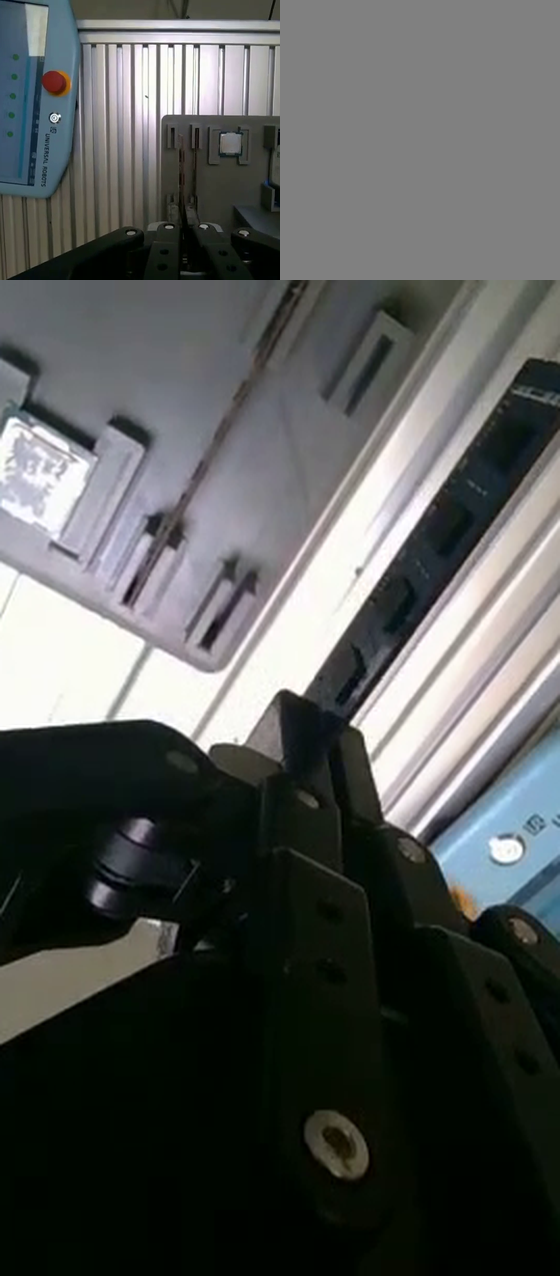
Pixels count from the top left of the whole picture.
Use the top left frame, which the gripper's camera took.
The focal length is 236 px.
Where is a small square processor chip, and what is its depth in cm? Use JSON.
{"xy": [231, 144], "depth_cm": 35.4}
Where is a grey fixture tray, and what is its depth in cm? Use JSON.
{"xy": [211, 190], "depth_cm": 37.1}
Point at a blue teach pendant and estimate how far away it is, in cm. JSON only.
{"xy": [21, 101], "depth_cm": 33.6}
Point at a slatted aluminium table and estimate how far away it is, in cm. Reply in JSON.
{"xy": [128, 118], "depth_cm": 36.9}
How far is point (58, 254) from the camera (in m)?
0.382
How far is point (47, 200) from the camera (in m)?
0.383
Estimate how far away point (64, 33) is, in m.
0.324
